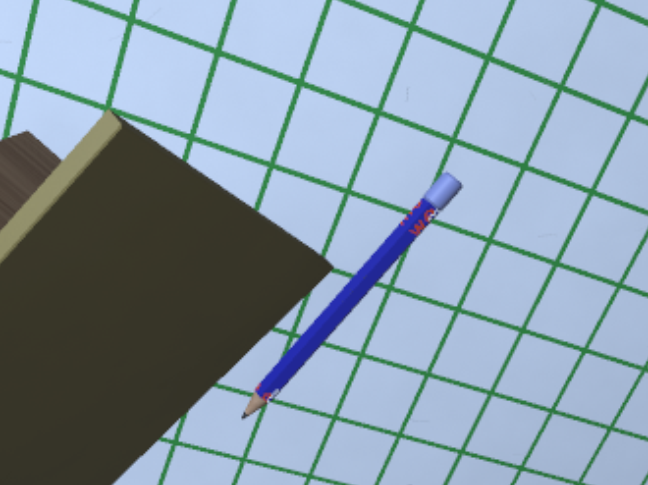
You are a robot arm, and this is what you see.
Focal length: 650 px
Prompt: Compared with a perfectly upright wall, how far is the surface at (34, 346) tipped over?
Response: Roughly 42 degrees.

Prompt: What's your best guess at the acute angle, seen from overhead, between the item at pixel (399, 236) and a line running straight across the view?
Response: Roughly 49 degrees.

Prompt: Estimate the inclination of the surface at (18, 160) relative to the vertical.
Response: Roughly 0 degrees.

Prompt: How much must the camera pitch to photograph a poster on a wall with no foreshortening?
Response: Roughly 72 degrees.

